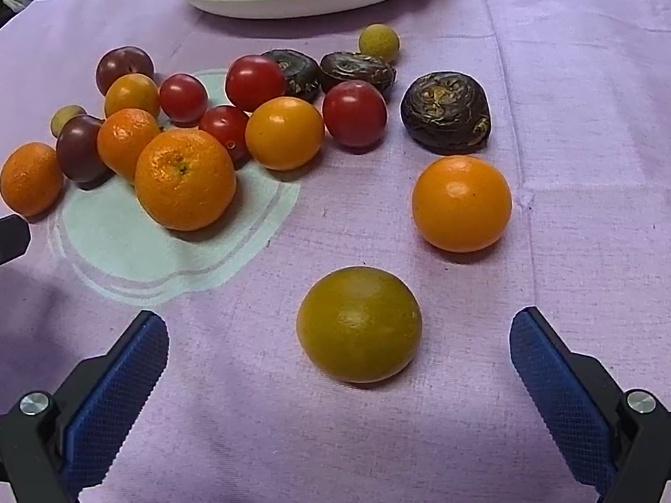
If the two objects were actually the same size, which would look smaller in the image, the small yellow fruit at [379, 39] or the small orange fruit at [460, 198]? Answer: The small yellow fruit.
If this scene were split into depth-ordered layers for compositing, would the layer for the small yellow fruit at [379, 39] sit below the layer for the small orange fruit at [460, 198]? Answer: Yes.
